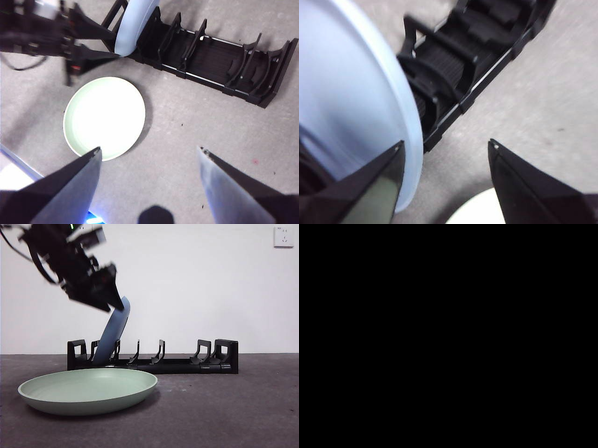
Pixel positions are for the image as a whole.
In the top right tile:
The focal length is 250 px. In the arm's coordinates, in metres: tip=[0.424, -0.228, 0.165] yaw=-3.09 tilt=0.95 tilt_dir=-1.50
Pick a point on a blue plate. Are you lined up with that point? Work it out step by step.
Blue plate: pixel (328, 76)
Spot straight below the gripper: (452, 205)
Offset right in the image: about -0.105 m
Offset up in the image: about 0.088 m
Image right, in the arm's axes = (cos(yaw), sin(yaw)) = (cos(-3.09), sin(-3.09)) = (-0.999, -0.052)
Image up, in the arm's axes = (-sin(yaw), cos(yaw)) = (0.052, -0.999)
Move = offset right * image right + offset up * image up = -0.105 * (-0.999, -0.052) + 0.088 * (0.052, -0.999) = (0.109, -0.082) m
New position = tip + move = (0.424, -0.228) + (0.109, -0.082) = (0.533, -0.310) m
Length of the move = sqrt(0.109^2 + (-0.082)^2) = 0.136 m
Lined up (within 0.02 m)? 0.136 >= 0.02, so no
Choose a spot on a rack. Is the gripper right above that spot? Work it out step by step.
Rack: pixel (486, 27)
Spot straight below the gripper: (452, 205)
Offset right in the image: about 0.054 m
Offset up in the image: about 0.233 m
Image right, in the arm's axes = (cos(yaw), sin(yaw)) = (cos(-3.09), sin(-3.09)) = (-0.999, -0.052)
Image up, in the arm's axes = (-sin(yaw), cos(yaw)) = (0.052, -0.999)
Move = offset right * image right + offset up * image up = 0.054 * (-0.999, -0.052) + 0.233 * (0.052, -0.999) = (-0.042, -0.236) m
New position = tip + move = (0.424, -0.228) + (-0.042, -0.236) = (0.382, -0.464) m
Length of the move = sqrt((-0.042)^2 + (-0.236)^2) = 0.240 m
Lined up (within 0.02 m)? 0.240 >= 0.02, so no
